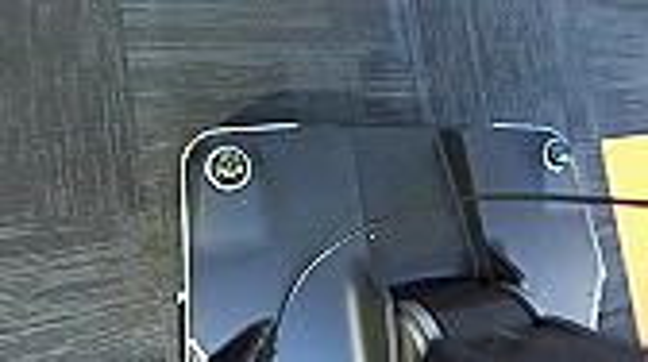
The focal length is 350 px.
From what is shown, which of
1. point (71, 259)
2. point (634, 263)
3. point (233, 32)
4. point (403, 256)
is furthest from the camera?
point (634, 263)

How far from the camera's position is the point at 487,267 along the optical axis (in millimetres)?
506

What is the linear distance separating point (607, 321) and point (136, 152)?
4.299 ft

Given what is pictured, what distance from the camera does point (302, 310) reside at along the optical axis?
40.8 cm

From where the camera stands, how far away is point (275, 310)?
40.0 centimetres

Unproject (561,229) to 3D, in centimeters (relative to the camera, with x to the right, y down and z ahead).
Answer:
(39.6, 6.3, 56.3)

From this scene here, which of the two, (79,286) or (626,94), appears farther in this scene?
(626,94)

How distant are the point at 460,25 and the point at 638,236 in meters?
0.836

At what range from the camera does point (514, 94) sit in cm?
95.3

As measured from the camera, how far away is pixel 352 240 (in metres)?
0.449

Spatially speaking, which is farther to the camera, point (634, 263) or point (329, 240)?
point (634, 263)

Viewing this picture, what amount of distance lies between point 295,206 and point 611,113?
1181 millimetres

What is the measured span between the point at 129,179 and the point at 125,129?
93 millimetres

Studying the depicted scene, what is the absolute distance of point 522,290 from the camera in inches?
17.67

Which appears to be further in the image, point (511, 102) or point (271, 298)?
point (511, 102)

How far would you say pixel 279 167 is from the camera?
0.442 m

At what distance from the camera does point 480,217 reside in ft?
1.710

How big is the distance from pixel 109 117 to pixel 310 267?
0.477 metres

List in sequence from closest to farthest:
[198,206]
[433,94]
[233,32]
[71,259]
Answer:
[198,206], [71,259], [233,32], [433,94]

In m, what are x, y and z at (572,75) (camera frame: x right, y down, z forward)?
(0.766, -0.350, 1.039)

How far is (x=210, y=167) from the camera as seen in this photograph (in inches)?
15.90

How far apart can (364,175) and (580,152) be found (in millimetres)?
869

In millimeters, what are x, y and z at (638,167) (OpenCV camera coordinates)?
(951, -69, 1024)
